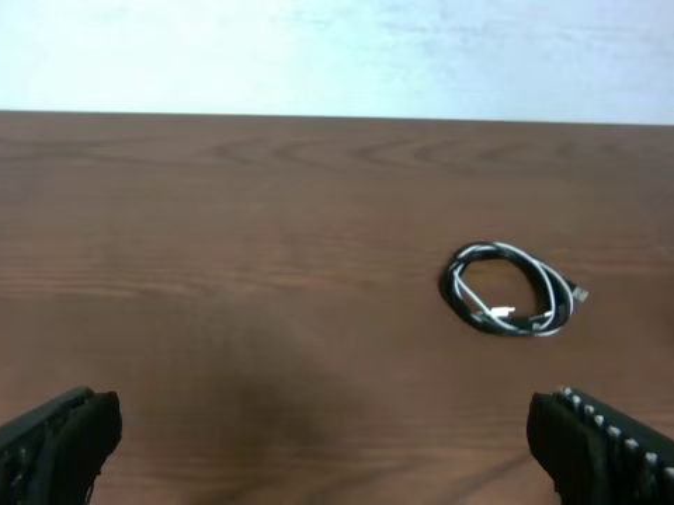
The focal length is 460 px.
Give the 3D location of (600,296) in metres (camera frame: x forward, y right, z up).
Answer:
(0.512, 0.293, -0.049)

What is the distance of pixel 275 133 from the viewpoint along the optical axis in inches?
26.42

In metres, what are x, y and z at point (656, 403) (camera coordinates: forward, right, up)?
(0.424, 0.295, -0.140)

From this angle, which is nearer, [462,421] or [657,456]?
[657,456]

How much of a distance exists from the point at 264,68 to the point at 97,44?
223 millimetres

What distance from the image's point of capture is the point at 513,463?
37.1 cm

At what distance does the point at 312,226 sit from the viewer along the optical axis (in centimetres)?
54.0

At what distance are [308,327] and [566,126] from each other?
61.0 cm

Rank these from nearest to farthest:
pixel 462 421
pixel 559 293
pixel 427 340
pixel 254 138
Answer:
pixel 462 421 → pixel 427 340 → pixel 559 293 → pixel 254 138

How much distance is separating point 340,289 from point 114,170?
33.6cm

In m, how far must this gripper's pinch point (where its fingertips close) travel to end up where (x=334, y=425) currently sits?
0.301

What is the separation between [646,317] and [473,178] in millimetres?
269

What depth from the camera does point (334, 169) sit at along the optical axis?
62.4cm

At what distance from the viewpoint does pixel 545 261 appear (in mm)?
540

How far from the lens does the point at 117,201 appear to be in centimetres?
53.4

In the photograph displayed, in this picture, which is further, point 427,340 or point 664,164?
point 664,164

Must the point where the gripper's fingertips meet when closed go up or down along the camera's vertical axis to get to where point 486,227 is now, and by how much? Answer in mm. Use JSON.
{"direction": "up", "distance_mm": 65}

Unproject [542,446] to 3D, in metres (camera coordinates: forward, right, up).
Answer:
(0.102, 0.046, -0.043)

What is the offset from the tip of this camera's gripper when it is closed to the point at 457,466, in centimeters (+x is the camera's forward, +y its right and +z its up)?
(26.9, 9.9, -13.7)

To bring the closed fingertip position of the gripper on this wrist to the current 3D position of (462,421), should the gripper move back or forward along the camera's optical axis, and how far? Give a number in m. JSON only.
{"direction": "forward", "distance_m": 0.296}

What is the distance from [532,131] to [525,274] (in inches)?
13.51

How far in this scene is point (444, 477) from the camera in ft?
1.172

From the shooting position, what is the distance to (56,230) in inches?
19.34

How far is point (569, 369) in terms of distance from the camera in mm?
439

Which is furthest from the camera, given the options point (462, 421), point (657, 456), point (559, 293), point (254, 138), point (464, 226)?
point (254, 138)

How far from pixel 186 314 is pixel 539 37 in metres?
0.635

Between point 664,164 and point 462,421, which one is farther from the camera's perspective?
point 664,164
